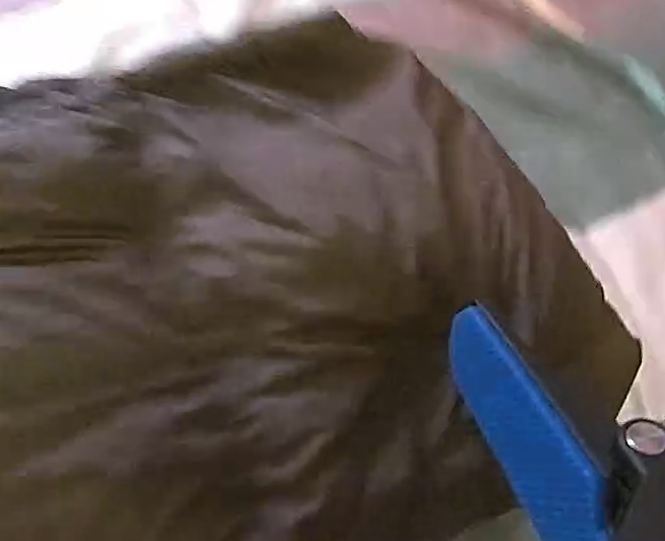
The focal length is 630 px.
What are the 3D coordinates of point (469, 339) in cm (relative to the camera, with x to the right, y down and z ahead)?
(2.6, 1.3, 11.5)

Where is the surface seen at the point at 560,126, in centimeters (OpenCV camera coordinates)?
(15.7, -8.9, 39.7)

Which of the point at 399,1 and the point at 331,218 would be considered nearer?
the point at 331,218

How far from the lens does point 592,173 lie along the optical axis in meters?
0.379

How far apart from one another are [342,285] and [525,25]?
316 mm

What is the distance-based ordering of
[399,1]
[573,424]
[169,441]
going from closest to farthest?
[573,424] → [169,441] → [399,1]

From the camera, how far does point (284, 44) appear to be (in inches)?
11.62

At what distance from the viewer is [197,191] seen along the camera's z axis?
0.839 ft

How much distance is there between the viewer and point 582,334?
0.806ft

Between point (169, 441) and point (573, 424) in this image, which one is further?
point (169, 441)

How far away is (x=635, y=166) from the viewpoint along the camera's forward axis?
0.379 meters

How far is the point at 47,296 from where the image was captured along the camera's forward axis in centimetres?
22.4

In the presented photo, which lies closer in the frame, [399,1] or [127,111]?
[127,111]

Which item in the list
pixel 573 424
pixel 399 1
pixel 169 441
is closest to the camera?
pixel 573 424

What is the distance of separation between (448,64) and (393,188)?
0.219m

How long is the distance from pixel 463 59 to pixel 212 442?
326 millimetres

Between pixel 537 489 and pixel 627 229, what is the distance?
316mm

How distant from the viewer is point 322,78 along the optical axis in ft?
0.954

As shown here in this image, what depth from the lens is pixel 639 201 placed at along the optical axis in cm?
36.9

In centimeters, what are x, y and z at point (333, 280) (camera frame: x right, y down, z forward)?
(0.0, 0.4, 23.7)

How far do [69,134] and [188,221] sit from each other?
0.067m

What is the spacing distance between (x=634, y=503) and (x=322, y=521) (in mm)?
176

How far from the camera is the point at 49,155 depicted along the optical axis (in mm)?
242
